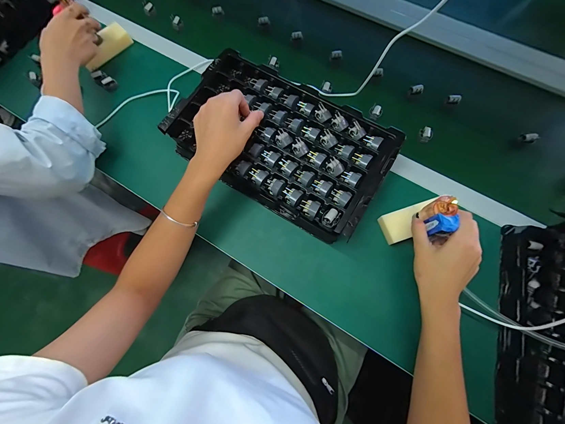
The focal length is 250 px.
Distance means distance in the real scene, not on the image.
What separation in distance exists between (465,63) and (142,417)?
1.012 meters

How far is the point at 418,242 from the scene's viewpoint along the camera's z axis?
0.369 meters

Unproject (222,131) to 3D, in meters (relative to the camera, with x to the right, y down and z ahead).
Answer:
(-0.084, -0.112, 0.347)

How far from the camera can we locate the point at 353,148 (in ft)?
1.340

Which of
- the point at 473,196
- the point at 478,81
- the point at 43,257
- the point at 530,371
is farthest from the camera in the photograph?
the point at 478,81

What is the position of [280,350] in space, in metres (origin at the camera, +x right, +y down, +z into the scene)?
(-0.003, 0.248, 0.448)

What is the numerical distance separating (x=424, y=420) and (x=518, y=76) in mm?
798

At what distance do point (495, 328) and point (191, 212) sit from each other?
0.507 meters

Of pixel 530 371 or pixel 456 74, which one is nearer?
pixel 530 371

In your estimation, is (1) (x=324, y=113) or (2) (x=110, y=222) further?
(2) (x=110, y=222)

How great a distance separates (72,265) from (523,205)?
44.75 inches

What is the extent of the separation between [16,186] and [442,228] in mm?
651

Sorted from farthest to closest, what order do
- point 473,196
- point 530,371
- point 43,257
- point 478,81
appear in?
point 478,81 → point 43,257 → point 473,196 → point 530,371

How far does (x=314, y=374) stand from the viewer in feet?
1.474

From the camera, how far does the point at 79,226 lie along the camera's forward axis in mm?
622

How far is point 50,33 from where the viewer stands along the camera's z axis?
1.450 feet

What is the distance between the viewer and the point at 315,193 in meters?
0.384

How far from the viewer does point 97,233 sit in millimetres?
656

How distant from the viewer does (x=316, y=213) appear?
377 millimetres

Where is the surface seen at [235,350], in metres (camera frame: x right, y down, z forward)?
(-0.072, 0.216, 0.389)

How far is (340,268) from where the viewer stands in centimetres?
43.7

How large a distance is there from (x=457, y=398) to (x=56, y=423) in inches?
16.02
